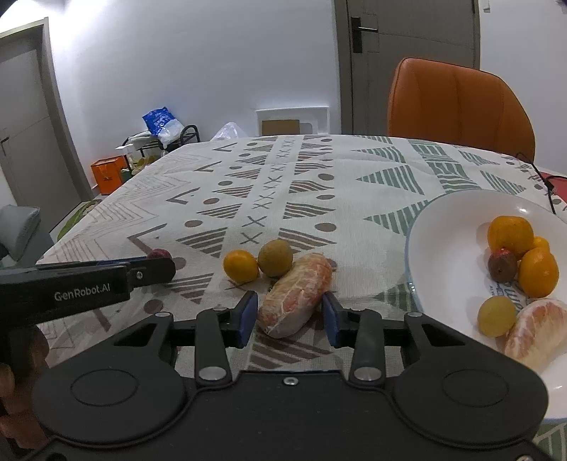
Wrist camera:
how far is it the surface at (410, 335) to the surface at (189, 283)
Use a full sentence.
Answer: The distance separating the surface at (410, 335) and the surface at (189, 283) is roughly 16.9 centimetres.
How much distance separates the camera from the surface at (458, 265)? Use a full sentence.
Answer: From where the picture was taken, the surface at (458, 265) is about 17.1 centimetres away.
What's the spatial distance between the surface at (264, 351) and the surface at (368, 45)? Use a full sentence.
Answer: The distance from the surface at (264, 351) to the surface at (368, 45) is 161.3 centimetres.
Camera-to-surface at (293, 275) range? Use a full sentence.
Answer: The z-distance from the camera to the surface at (293, 275) is 15.2 centimetres.
Find the distance between the surface at (410, 335) and the camera. Use a full sentence.
Answer: Relative to the camera, the surface at (410, 335) sits at a depth of 7.6 centimetres.
